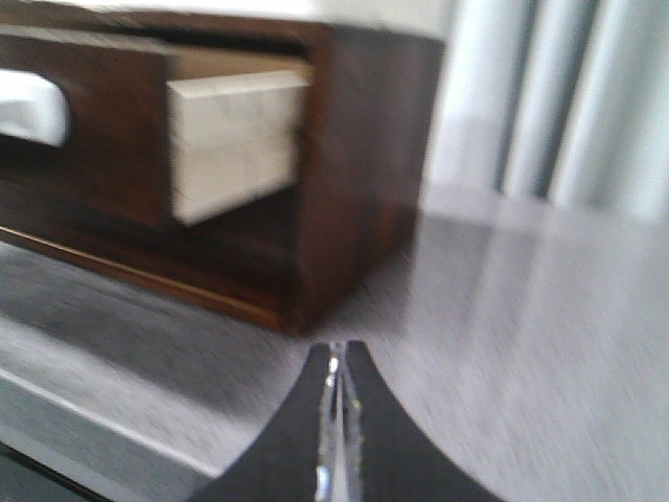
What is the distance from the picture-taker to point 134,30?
343mm

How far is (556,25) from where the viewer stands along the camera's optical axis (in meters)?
0.671

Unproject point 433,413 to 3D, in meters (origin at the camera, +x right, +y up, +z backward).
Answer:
(0.054, -0.098, -0.291)

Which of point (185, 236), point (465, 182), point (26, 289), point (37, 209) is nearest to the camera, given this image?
point (185, 236)

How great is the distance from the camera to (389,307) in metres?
0.401

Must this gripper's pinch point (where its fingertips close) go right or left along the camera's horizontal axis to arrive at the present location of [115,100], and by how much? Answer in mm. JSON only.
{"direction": "left", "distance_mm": 93}

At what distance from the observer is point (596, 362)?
0.349 m

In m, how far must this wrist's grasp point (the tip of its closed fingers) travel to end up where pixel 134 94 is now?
0.153

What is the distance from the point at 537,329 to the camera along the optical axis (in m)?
0.387

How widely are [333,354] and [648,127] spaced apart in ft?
2.307

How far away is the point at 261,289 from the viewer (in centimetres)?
35.0

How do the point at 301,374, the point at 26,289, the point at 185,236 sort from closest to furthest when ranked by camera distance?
1. the point at 301,374
2. the point at 185,236
3. the point at 26,289

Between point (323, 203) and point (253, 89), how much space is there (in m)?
0.091

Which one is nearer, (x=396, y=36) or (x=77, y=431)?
(x=77, y=431)

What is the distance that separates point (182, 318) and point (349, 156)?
0.164 m

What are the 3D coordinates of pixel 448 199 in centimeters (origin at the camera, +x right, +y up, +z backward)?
(15.1, 5.6, -69.9)

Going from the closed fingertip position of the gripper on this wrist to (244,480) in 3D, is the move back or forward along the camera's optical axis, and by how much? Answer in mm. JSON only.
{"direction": "back", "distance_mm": 51}

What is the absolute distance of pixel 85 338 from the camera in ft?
1.105

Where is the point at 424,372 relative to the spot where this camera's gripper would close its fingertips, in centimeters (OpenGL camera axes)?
(5.4, -5.2, -20.9)

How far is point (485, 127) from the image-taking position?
740 mm

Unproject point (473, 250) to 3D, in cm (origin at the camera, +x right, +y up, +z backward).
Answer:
(14.0, -1.1, -53.2)

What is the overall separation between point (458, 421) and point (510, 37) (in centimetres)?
58.1

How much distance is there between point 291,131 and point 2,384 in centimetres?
22.5

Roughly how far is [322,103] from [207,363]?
0.173m

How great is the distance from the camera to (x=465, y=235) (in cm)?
57.1

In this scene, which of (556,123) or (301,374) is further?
(556,123)
